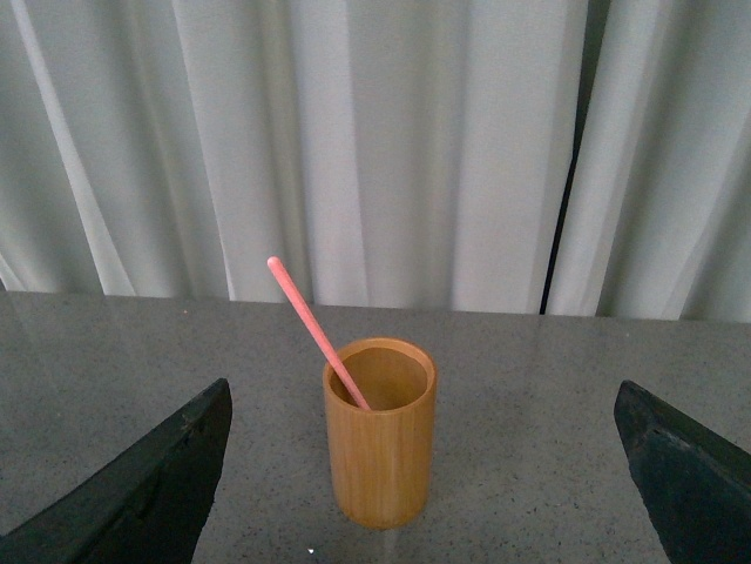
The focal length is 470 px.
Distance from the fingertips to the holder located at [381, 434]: 21 centimeters.
